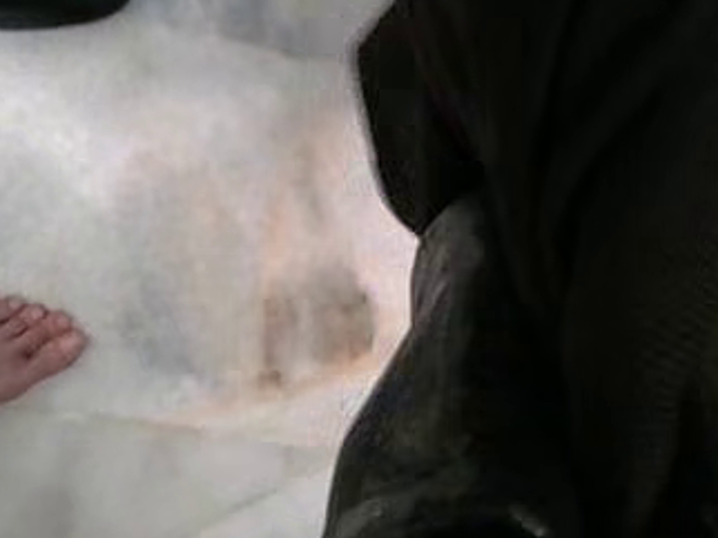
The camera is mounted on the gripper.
1. Estimate the camera's range to the spot at (x=21, y=456).
approximately 76cm
2. How far is the spot at (x=319, y=373) from where the picture was taken?
approximately 75cm
3. What distance separates the spot at (x=319, y=373) from the spot at (x=50, y=458)?
approximately 22cm
4. how far is the spot at (x=117, y=405) from the spot at (x=217, y=132) in real life
approximately 24cm
5. Estimate the distance between the camera and the spot at (x=61, y=418).
approximately 75cm
6. Guess how far the spot at (x=63, y=331) is from the lens.
approximately 72cm
